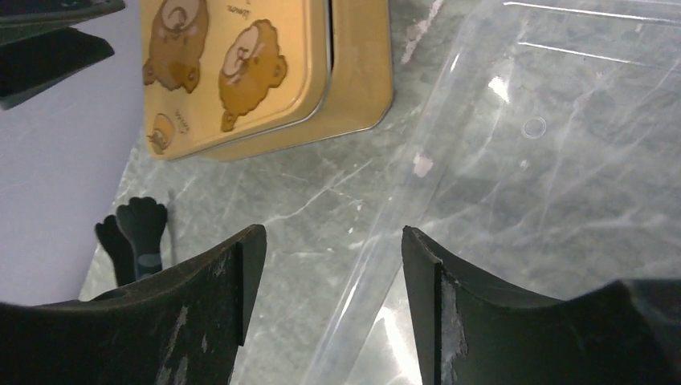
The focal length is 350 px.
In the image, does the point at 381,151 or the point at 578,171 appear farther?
the point at 381,151

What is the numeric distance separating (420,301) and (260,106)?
0.128 meters

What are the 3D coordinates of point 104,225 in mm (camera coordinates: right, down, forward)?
(-239, 34, 341)

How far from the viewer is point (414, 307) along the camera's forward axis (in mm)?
121

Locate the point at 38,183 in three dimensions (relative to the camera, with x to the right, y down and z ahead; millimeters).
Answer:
(-339, -8, 379)

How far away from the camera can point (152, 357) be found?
0.064 meters

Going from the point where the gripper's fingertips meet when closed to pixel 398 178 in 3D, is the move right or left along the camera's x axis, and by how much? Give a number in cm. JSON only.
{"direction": "right", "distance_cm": 3.7}

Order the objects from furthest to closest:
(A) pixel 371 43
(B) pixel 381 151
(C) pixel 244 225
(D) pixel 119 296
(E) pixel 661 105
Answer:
(C) pixel 244 225
(B) pixel 381 151
(A) pixel 371 43
(E) pixel 661 105
(D) pixel 119 296

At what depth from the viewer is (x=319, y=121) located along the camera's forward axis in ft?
0.641

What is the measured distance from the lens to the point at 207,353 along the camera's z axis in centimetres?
8.8

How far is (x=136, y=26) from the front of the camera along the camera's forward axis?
363 mm

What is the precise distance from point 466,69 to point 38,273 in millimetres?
545

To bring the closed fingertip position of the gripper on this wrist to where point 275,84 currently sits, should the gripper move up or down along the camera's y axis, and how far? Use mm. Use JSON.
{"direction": "up", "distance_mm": 73}

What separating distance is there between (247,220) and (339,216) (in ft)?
0.298

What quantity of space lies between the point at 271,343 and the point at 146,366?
0.693 feet

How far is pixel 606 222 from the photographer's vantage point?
0.493 ft

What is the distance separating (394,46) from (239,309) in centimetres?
17.8

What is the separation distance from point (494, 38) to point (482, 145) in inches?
2.25

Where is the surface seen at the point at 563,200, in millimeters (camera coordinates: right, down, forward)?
(100, 5, 160)

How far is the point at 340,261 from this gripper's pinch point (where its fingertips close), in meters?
0.083

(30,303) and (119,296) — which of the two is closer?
(119,296)

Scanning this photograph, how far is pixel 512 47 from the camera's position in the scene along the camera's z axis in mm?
178

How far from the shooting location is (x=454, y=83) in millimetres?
194

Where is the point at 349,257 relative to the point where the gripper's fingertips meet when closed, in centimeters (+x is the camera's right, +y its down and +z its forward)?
(0.8, 2.4, 7.4)

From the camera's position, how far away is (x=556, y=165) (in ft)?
0.534

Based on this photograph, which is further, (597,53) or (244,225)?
(244,225)

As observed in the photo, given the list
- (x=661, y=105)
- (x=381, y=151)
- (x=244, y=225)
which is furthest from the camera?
(x=244, y=225)
